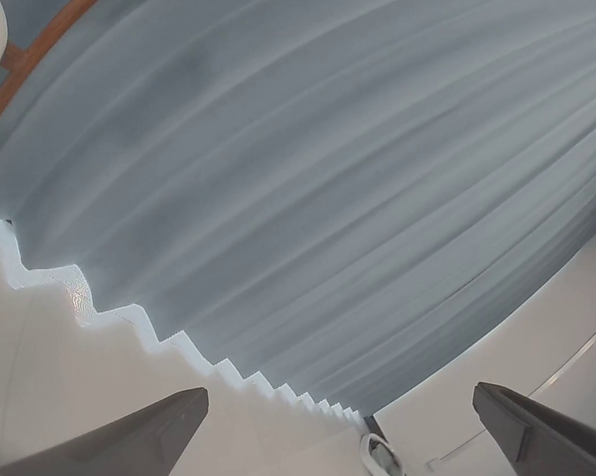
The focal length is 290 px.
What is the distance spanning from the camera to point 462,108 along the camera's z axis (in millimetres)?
697

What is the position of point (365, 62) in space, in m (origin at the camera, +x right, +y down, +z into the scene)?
(0.136, -0.383, 0.555)

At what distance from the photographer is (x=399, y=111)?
60.5cm

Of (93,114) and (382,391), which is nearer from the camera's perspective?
(93,114)

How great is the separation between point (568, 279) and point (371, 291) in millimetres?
2044

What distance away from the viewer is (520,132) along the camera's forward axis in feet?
2.517

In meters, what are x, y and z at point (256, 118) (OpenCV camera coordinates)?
(-0.086, -0.239, 0.555)

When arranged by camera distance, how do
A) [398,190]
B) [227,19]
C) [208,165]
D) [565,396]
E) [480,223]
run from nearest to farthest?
[227,19]
[208,165]
[398,190]
[480,223]
[565,396]

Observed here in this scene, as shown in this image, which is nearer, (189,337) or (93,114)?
(93,114)

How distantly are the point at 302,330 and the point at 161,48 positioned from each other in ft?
2.928

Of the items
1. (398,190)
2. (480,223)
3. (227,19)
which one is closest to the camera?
(227,19)

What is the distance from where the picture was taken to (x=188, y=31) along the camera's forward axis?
16.62 inches

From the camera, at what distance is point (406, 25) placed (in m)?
0.517

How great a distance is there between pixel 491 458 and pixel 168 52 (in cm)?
263.0

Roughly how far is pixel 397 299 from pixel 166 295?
82.3cm

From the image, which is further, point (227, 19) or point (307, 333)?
point (307, 333)

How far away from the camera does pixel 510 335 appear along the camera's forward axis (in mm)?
1770

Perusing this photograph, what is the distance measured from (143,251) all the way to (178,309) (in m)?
0.233

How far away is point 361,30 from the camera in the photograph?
0.495 metres

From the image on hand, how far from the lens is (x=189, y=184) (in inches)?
23.76

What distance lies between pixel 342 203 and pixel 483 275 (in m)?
0.964

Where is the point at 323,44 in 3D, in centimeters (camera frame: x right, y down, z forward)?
(4.0, -37.3, 49.0)

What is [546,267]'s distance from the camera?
1.568 metres
